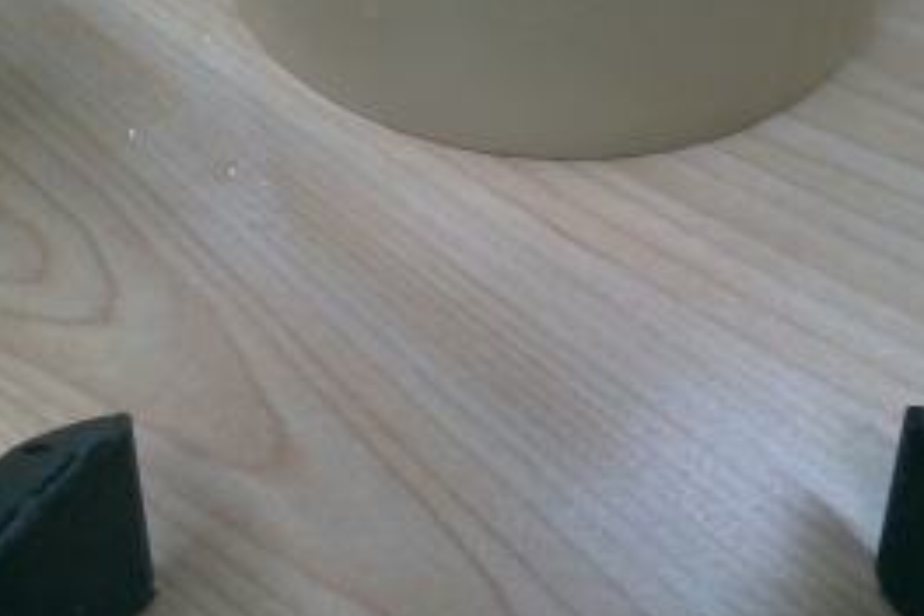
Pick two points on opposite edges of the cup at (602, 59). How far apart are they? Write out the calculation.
Actual size: about 9.6 cm
Opposite edges: (281, 59), (841, 59)
Size in the image = 841 - 281 = 560 px
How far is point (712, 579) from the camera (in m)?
0.096
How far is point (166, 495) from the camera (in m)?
0.101
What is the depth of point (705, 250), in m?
0.119
